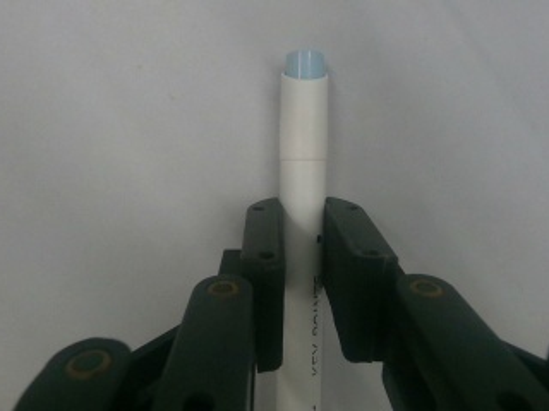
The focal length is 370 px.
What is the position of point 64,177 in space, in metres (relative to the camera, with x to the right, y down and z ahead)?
(-0.061, -0.008, 0.106)

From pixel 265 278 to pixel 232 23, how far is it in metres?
0.077

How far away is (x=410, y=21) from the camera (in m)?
0.110

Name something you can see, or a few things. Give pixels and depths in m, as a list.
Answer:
- white pen [304, 161]: 0.088 m

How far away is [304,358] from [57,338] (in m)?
0.075

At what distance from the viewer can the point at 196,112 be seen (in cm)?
10.8

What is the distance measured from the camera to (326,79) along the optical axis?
8.5cm

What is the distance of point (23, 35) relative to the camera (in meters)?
0.103

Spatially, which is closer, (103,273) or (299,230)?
(299,230)

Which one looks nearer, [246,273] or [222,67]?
[246,273]

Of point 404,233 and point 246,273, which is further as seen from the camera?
point 404,233

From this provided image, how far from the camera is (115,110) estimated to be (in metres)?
0.106

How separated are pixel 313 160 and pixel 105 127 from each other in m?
0.062

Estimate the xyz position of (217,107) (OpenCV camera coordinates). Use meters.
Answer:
(-0.017, -0.029, 0.108)

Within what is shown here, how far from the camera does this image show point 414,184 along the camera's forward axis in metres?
0.113

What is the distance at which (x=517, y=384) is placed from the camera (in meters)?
0.047

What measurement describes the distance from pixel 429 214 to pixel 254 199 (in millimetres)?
53

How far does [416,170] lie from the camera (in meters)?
0.113
